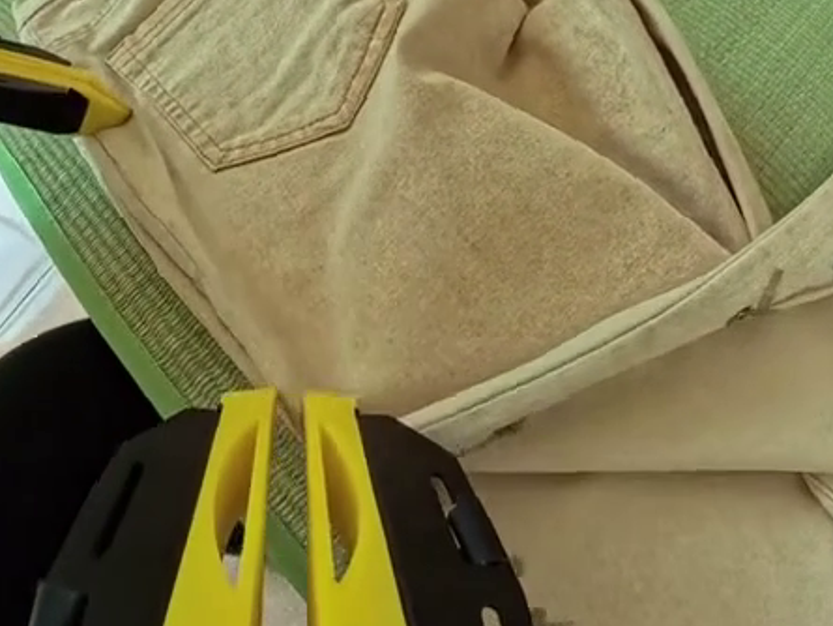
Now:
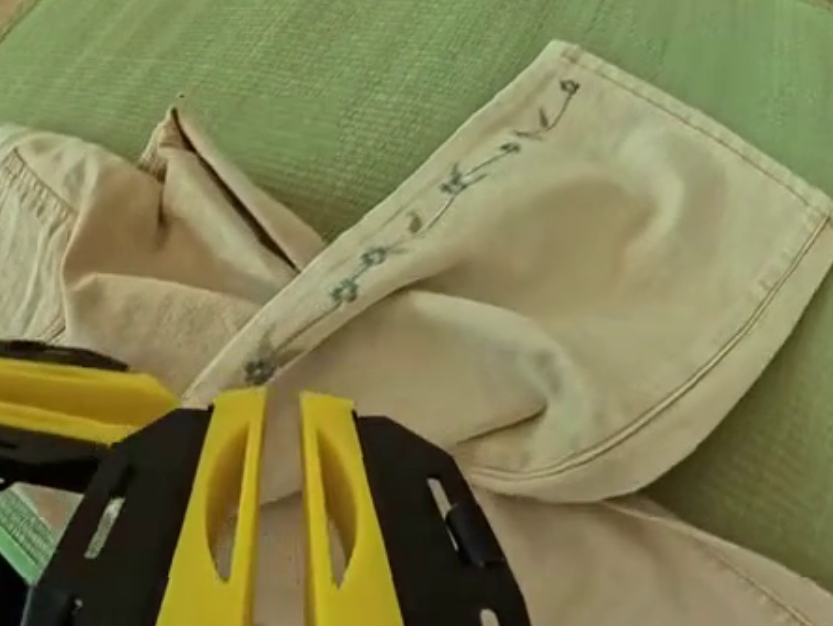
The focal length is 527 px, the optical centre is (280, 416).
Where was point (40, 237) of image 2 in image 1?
[323, 2]
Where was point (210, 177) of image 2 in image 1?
[642, 28]
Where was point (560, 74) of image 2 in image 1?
out of view
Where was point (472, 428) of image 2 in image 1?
out of view
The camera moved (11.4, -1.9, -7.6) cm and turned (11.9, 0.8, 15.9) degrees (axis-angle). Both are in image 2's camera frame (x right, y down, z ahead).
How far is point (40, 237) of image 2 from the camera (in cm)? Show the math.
Match in image 1: (323, 2)
Lens distortion: too large to triangulate
Depth by eye ≈ 27.9 cm
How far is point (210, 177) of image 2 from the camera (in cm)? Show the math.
Match in image 1: (642, 28)
Lens distortion: too large to triangulate
Depth by eye ≈ 22.6 cm
